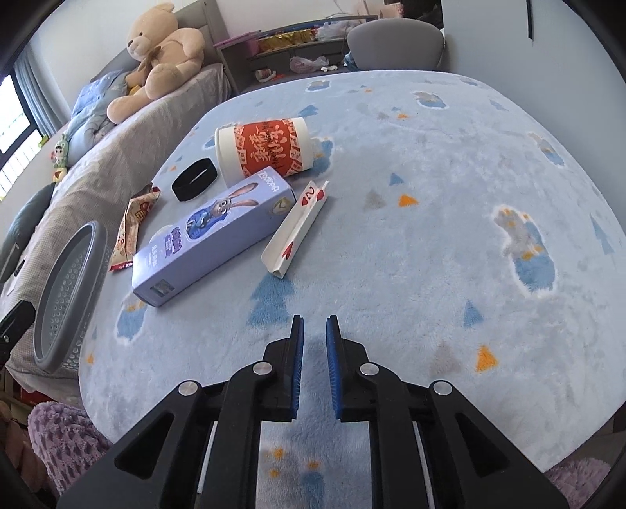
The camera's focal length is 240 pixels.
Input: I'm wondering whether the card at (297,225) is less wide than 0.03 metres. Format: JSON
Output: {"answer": true}
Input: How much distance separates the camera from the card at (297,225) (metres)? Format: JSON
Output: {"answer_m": 0.174}
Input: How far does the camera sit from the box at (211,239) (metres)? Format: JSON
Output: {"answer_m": 0.161}
